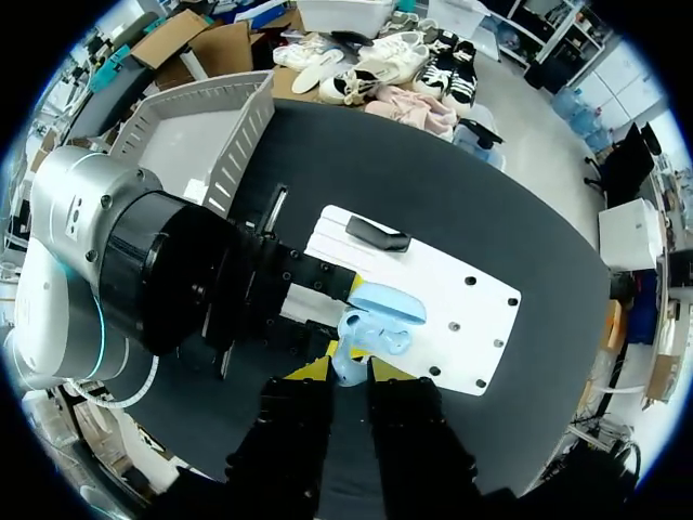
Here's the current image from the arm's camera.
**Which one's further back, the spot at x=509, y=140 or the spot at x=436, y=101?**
The spot at x=509, y=140.

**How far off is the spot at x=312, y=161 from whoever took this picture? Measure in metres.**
0.280 meters.

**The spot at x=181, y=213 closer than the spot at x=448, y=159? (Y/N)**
Y.

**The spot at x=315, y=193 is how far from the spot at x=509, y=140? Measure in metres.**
1.687 meters.

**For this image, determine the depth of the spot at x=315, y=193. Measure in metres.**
0.276 meters.

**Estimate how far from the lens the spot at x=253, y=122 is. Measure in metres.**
0.243 meters.

